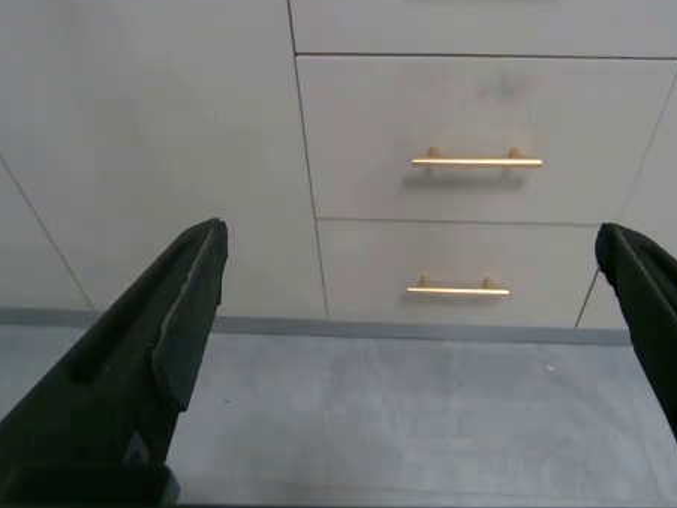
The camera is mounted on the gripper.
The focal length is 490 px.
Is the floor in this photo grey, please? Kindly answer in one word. Yes
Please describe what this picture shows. Two dark gripper fingers frame a view of pale cabinet fronts with gold-coloured bar handles above a smooth grey floor.
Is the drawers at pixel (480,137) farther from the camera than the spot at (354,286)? no
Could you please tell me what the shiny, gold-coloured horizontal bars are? Drawer handles
